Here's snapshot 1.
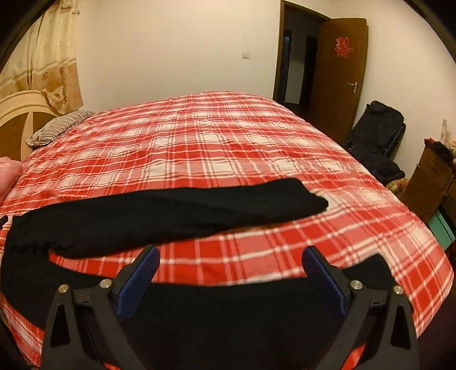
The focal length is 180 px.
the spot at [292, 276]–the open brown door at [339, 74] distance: 2689 millimeters
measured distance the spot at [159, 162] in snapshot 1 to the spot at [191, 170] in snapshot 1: 98 millimeters
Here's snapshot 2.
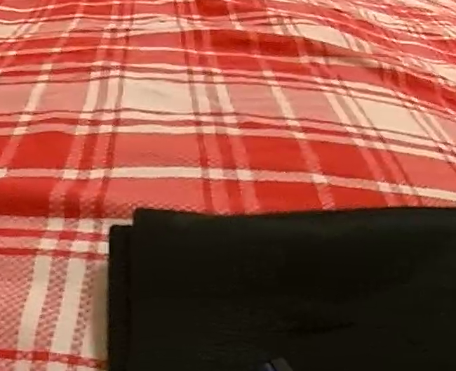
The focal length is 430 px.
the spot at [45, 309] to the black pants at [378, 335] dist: 122 millimeters
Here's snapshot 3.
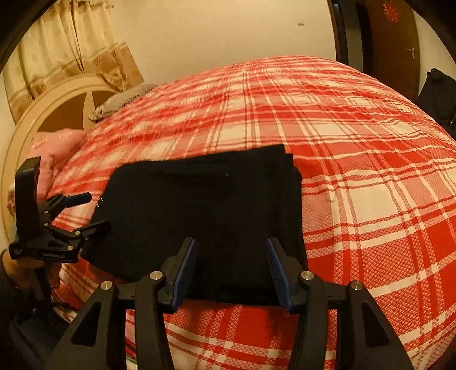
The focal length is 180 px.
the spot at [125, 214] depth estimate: 187 millimeters
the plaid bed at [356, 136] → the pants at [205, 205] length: 245 millimeters
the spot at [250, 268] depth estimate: 120 millimeters
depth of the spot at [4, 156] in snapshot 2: 206 millimeters
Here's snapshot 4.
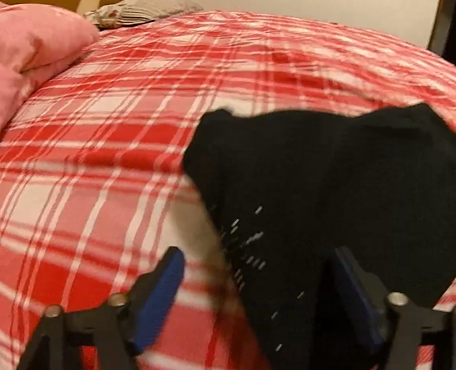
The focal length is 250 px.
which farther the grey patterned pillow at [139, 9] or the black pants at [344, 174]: The grey patterned pillow
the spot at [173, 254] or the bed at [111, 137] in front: The spot at [173, 254]
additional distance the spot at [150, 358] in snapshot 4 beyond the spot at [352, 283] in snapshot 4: 28 millimeters
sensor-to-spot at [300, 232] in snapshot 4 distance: 113 millimeters
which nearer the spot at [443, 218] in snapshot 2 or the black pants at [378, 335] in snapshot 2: The black pants at [378, 335] in snapshot 2
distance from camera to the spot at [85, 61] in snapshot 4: 456 millimeters
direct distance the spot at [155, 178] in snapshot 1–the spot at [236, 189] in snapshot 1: 190 millimeters
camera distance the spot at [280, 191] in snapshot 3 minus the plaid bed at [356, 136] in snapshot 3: -59 millimeters
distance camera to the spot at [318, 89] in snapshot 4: 305 millimeters
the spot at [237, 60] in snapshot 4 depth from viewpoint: 385 millimeters
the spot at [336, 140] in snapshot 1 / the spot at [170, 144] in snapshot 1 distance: 2430 millimeters
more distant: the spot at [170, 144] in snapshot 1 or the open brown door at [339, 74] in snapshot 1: The open brown door at [339, 74] in snapshot 1
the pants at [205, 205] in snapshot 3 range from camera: 163 millimeters
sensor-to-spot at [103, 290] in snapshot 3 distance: 56 millimeters
